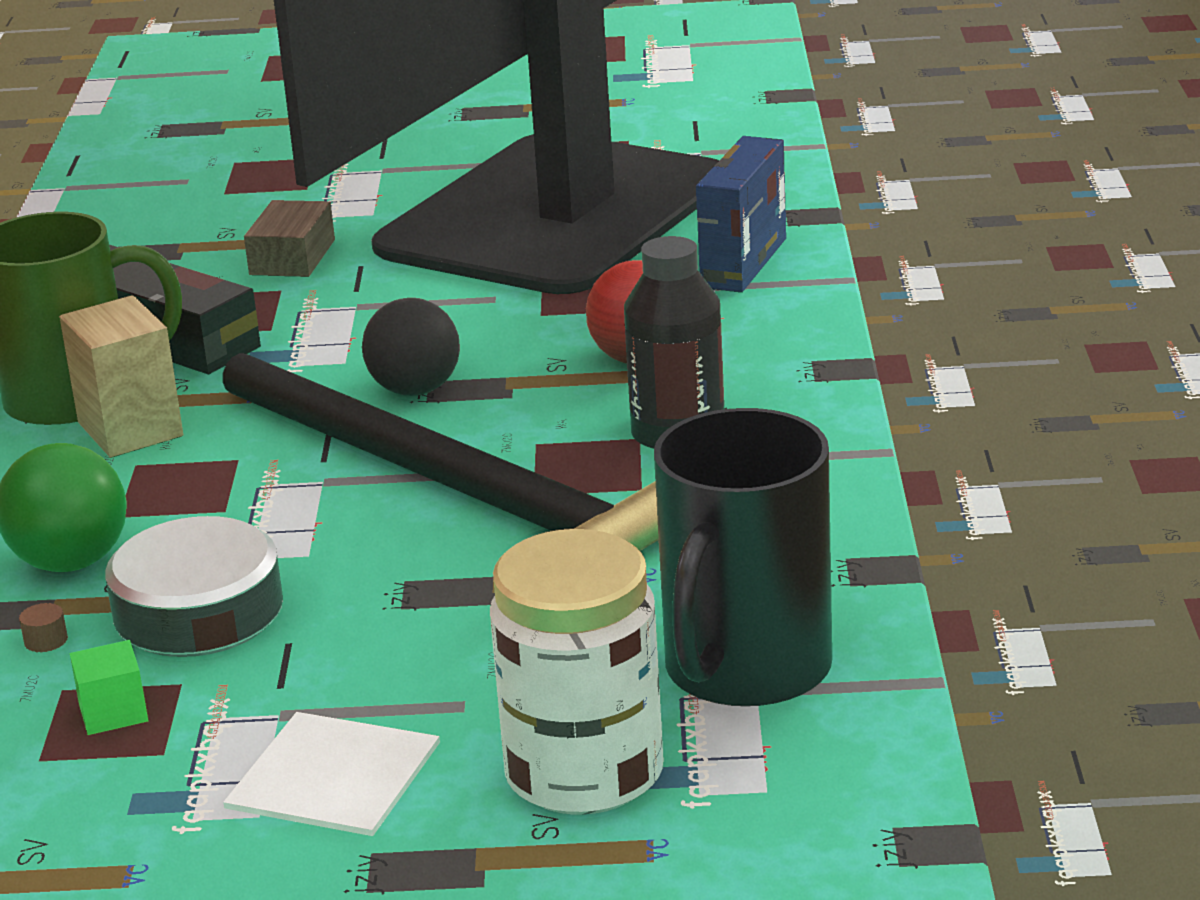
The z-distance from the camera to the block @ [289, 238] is 1.62 meters.
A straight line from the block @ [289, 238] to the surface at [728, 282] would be 0.28 meters long.
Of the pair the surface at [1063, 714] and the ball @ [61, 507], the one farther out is the surface at [1063, 714].
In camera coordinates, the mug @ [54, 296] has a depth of 1.43 meters.
